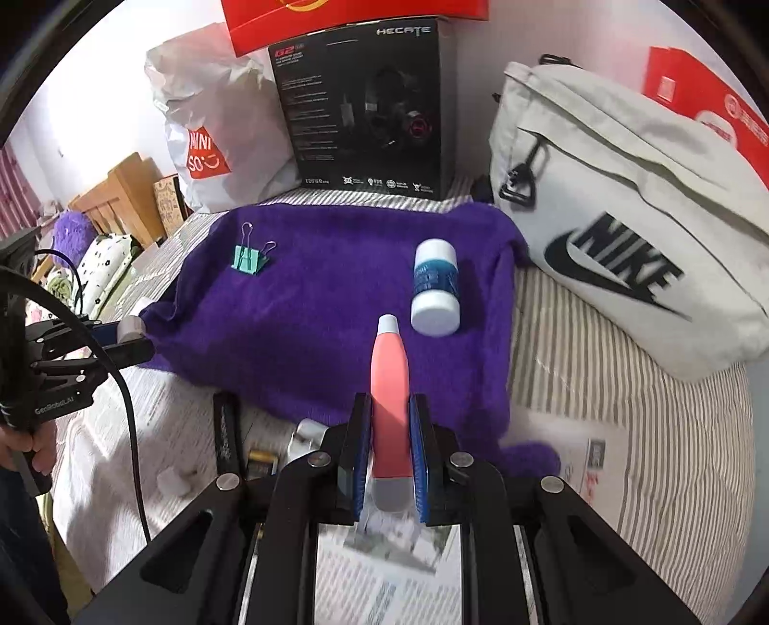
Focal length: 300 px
Prompt: If a depth map placed the clip at the distance where the black tube really is, would the mapped distance for the clip be too high or too low? Return JSON.
Response: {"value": "too low"}

Prompt: To push the bottle at (435,287) away from the clip, which side of the bottle at (435,287) does my hand go on, right or left, from the camera's view? Return JSON.
Response: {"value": "left"}

Prompt: To push the black tube away from the bottle at (435,287), which side of the black tube does my hand go on, left or right, from the camera's view? Return JSON.
Response: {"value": "right"}

Prompt: If this photo were mirrored left to right, would the clip end up on the left half? Return JSON.
Response: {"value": "no"}

Prompt: Measured horizontally, which side edge of the photo is a shorter distance from the black tube: left or right? Return JSON.
Response: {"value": "left"}

Prompt: Starting a slow downward pan at the top of the picture, which would a viewer see before the other: the bottle at (435,287) or the black tube? Return JSON.
Response: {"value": "the bottle"}

